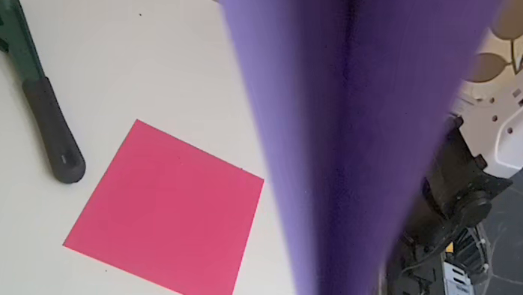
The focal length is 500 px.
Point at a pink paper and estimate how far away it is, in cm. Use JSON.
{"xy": [166, 218], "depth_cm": 46.1}
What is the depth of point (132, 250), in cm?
42.8
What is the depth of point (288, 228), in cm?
8.6
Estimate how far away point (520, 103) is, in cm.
47.1
